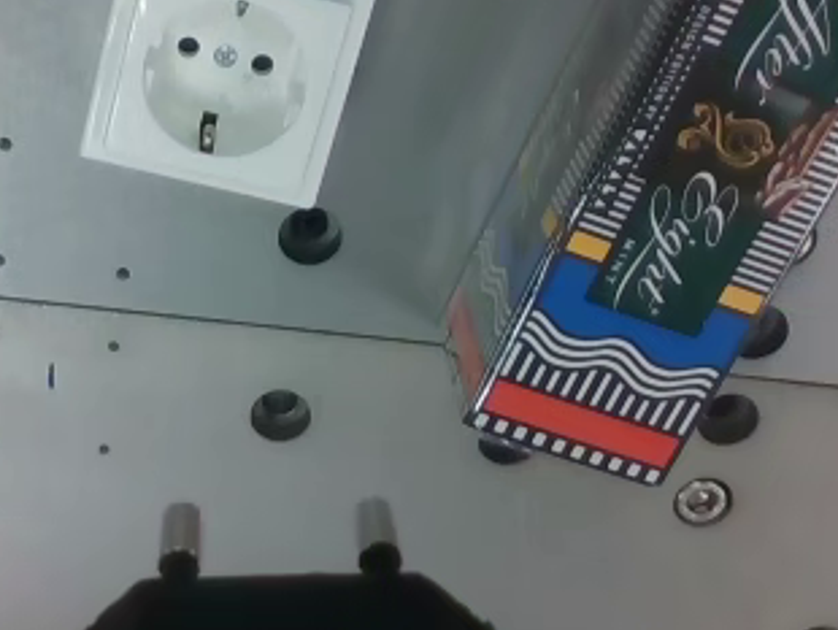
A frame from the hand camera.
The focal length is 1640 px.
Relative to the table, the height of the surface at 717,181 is six centimetres.
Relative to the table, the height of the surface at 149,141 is five centimetres.
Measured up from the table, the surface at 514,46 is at zero centimetres.
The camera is forty-three centimetres above the table.
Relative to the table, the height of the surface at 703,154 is six centimetres.
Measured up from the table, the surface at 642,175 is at six centimetres.
